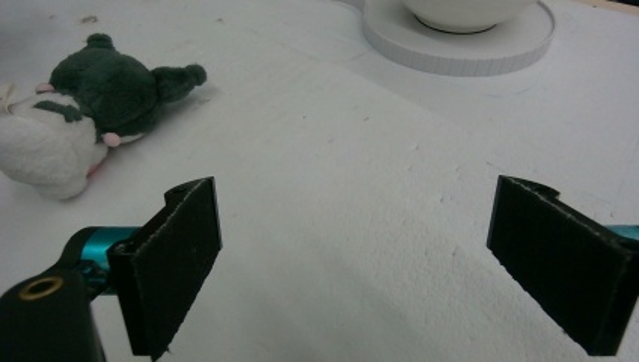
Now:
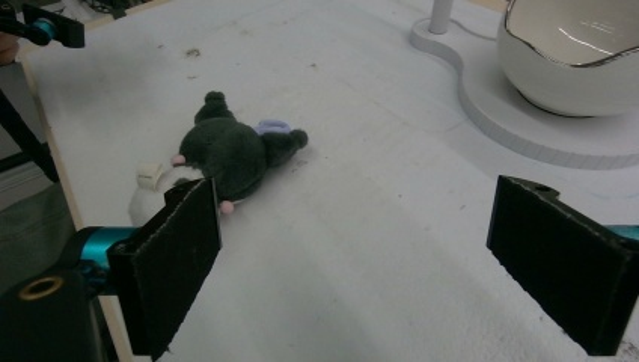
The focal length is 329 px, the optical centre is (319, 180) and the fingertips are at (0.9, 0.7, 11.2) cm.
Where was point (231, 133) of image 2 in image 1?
[108, 60]
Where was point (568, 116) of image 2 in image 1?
[462, 33]
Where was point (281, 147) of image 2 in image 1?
[173, 78]
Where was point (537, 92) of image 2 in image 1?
[437, 12]
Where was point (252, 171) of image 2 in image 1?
[137, 99]
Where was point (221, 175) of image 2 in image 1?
[99, 102]
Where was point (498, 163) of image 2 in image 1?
[400, 80]
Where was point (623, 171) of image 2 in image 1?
[511, 73]
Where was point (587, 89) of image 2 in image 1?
out of view
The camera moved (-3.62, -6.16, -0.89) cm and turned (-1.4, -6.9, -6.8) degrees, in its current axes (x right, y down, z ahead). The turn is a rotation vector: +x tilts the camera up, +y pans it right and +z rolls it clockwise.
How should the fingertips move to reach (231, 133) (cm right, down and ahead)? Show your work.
Match in image 1: (108, 60)
Lens distortion: small
With the camera's turn undone = (108, 60) rotated by (1.4, 6.9, 6.8) degrees = (173, 38)
Shift in y = 38 - 133 = -95 px
Pixels from centre = 38 - 180 = -142 px
Depth = (focal length * move down - pixels from centre * move ahead) / shift = (329 * (-6.16) - (-142) * (-0.89)) / (-95) = (-2026.64 - 126.38) / (-95) = -2153.02 / (-95) = 22.7 cm
Right of the camera = (x - centre x) * depth / focal length = (231 - 319) * 22.7 / 329 = -6.1 cm
Down from the camera = (y - centre y) * depth / focal length = (133 - 180) * 22.7 / 329 = -3.2 cm
From the fingertips = (right, down, depth) - fingertips = (-6.1, -3.2, 22.7) - (0.9, 0.7, 11.2) = (-7.0, -3.9, 11.5) cm
Between the fingers? no
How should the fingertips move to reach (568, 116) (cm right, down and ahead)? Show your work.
Match in image 1: (462, 33)
Lens distortion: small
With the camera's turn undone = (462, 33) rotated by (1.4, 6.9, 6.8) degrees = (533, 35)
Shift in y = 35 - 116 = -81 px
Pixels from centre = 35 - 180 = -145 px
Depth = (focal length * move down - pixels from centre * move ahead) / shift = (329 * (-6.16) - (-145) * (-0.89)) / (-81) = (-2026.64 - 129.05) / (-81) = -2155.69 / (-81) = 26.6 cm
Right of the camera: about 20.4 cm
Down from the camera: about -5.2 cm
From the fingertips = (right, down, depth) - fingertips = (20.4, -5.2, 26.6) - (0.9, 0.7, 11.2) = (19.5, -5.9, 15.4) cm
Between the fingers? no
